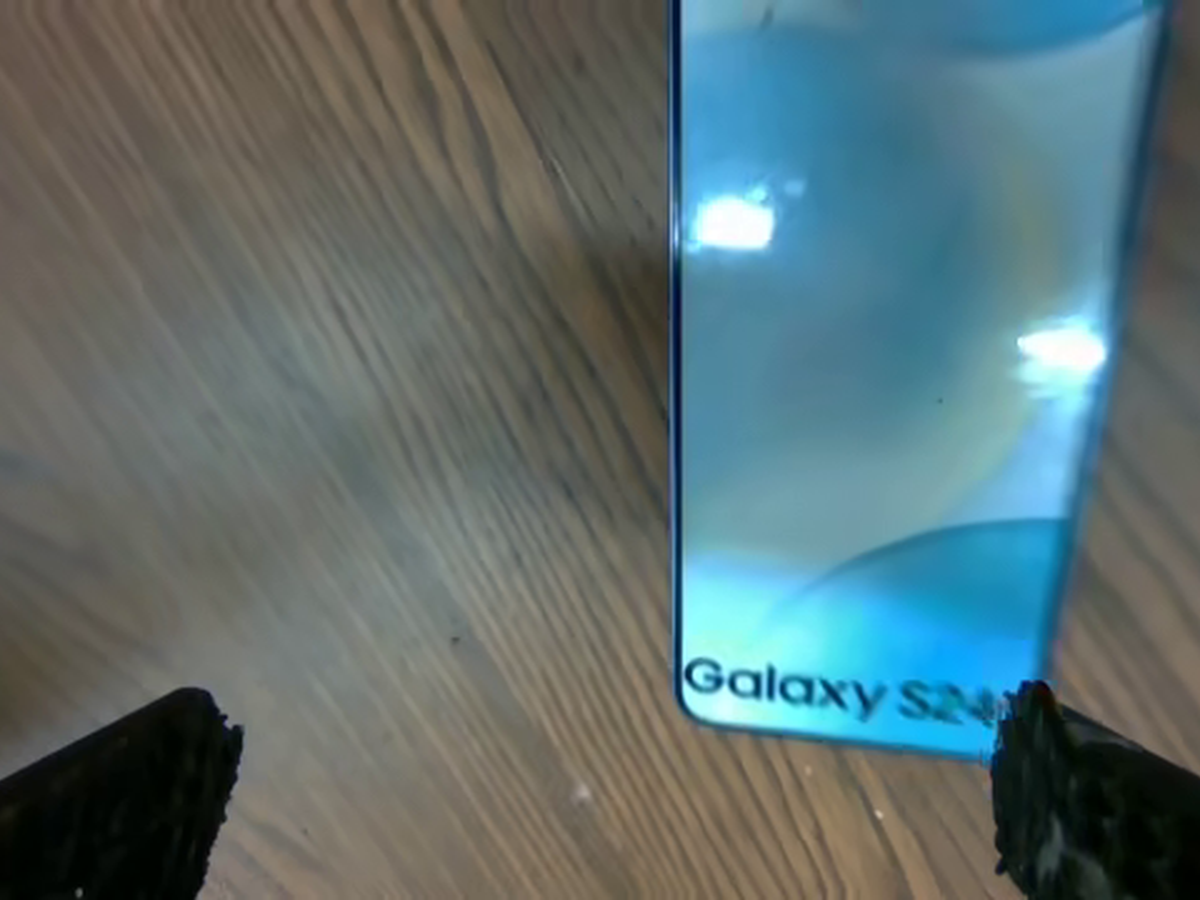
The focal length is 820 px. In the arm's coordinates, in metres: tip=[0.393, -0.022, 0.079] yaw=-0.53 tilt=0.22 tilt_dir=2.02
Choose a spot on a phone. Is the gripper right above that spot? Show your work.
Phone: pixel (908, 136)
Where the gripper would land: (686, 499)
Error right in the picture ~ 0.035 m
Error up in the picture ~ 0.069 m
Picture right, in the arm's axes = (cos(yaw), sin(yaw)) = (cos(-0.53), sin(-0.53)) = (0.863, -0.506)
Picture up, in the arm's axes = (-sin(yaw), cos(yaw)) = (0.506, 0.863)
Move = error right * picture right + error up * picture up = 0.035 * (0.863, -0.506) + 0.069 * (0.506, 0.863) = (0.065, 0.042) m
Goal = tip + move = (0.393, -0.022) + (0.065, 0.042) = (0.458, 0.020) m
Distance to move = sqrt(0.065**2 + 0.042**2) = 0.077 m
Lined up (within 0.02 m)? 0.077 >= 0.02, so no
